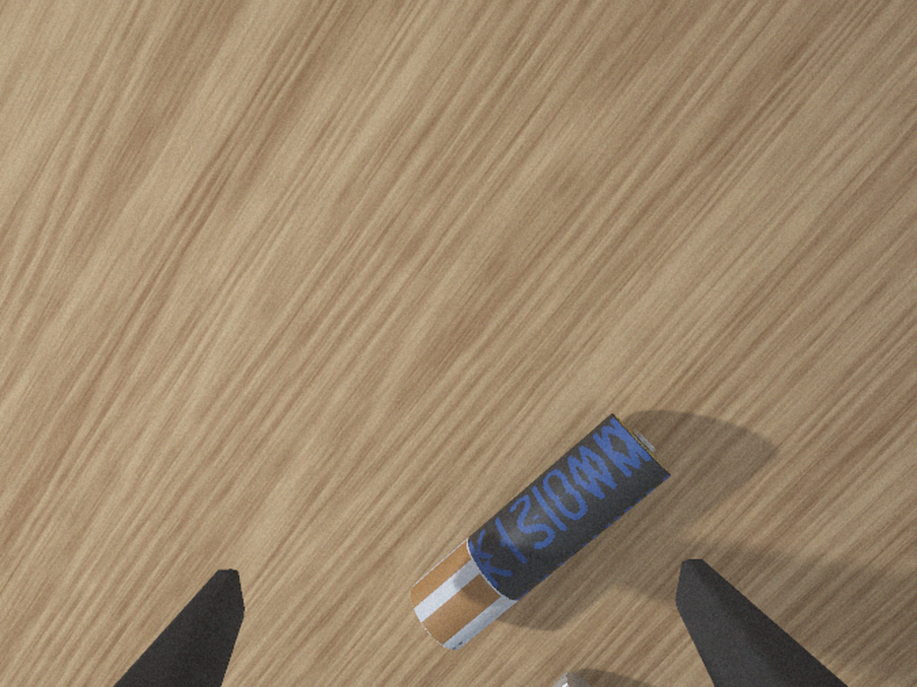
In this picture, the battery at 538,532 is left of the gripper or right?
right

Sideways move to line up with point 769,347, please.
right by 0.072 m

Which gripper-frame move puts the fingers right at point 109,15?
left by 0.073 m / up by 0.102 m / forward by 0.055 m

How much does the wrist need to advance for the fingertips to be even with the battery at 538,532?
about 0.019 m

